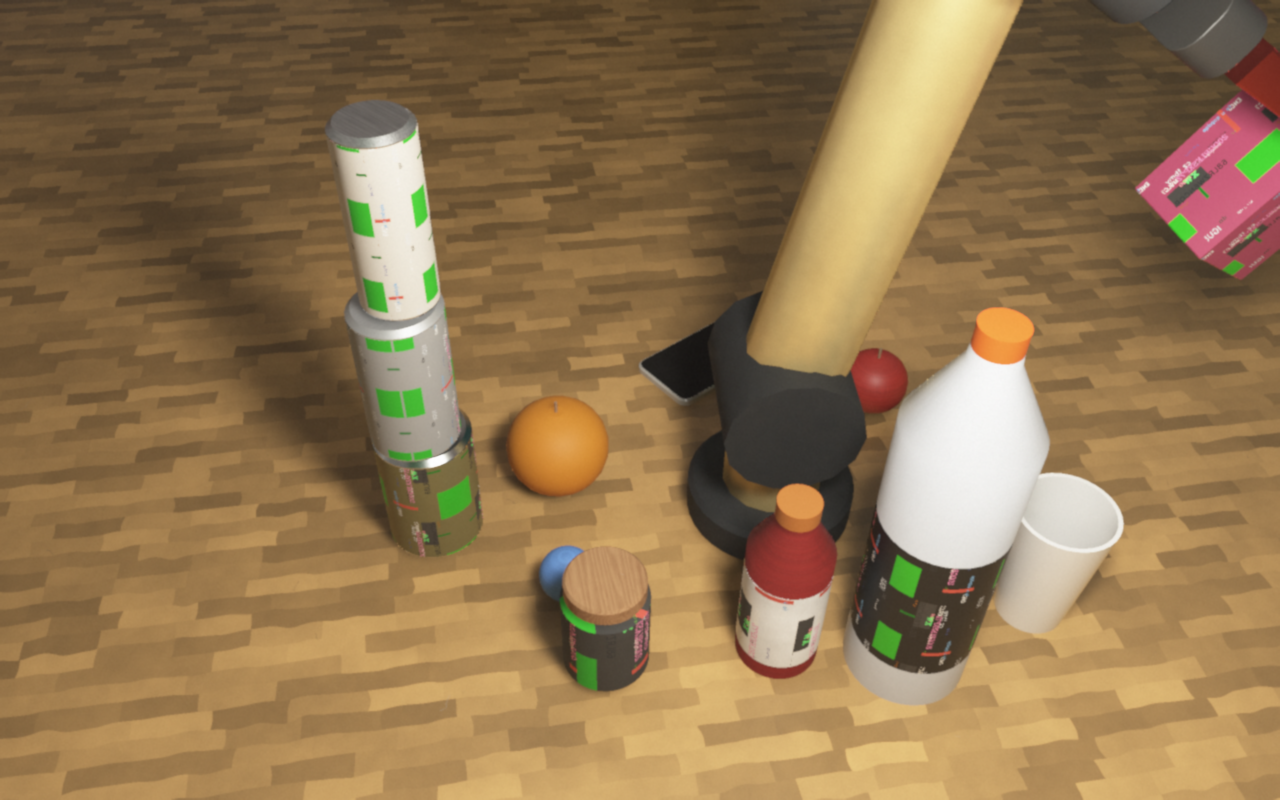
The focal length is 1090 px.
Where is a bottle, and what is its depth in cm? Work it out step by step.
Location: (946, 516)
Edges: (882, 479), (1017, 531)
Size in pixels = sqrt((1017 - 882)**2 + (531 - 479)**2) = 145 px
Physical size ~ 8.4 cm
Distance = focal length * physical size / size in pixels = 1090 * 8.4 / 145 = 63.1 cm
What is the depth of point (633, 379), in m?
1.021
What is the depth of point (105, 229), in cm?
118.7
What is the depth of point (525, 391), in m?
1.006
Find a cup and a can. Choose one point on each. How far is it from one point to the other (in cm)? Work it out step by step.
Cup: at (1049, 566), depth ~ 75.6 cm
Can: at (434, 498), depth ~ 81.2 cm
Difference across the image ~ 43.9 cm
Depth difference = 81.2 - 75.6 = 5.6 cm
Total distance = sqrt(difference across the image**2 + depth difference**2) = sqrt(43.9**2 + 5.6**2) = 44.3 cm
